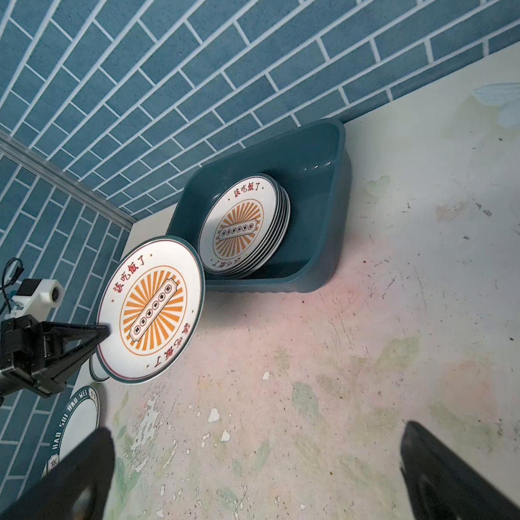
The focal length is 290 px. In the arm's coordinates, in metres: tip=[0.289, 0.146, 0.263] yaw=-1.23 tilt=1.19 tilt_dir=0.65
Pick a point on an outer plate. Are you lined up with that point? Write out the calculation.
Outer plate: pixel (154, 295)
Spot straight below the gripper: (420, 472)
Offset right in the picture ≈ -0.235 m
Offset up in the picture ≈ 0.185 m
Picture right, in the arm's axes = (cos(yaw), sin(yaw)) = (cos(-1.23), sin(-1.23)) = (0.334, -0.942)
Picture up, in the arm's axes = (-sin(yaw), cos(yaw)) = (0.942, 0.334)
Move = offset right × picture right + offset up × picture up = -0.235 × (0.334, -0.942) + 0.185 × (0.942, 0.334) = (0.096, 0.283) m
New position = tip + move = (0.289, 0.146) + (0.096, 0.283) = (0.385, 0.429) m
Distance to move = √(0.096² + 0.283²) = 0.299 m
Lined up (within 0.02 m)? 0.299 ≥ 0.02, so no
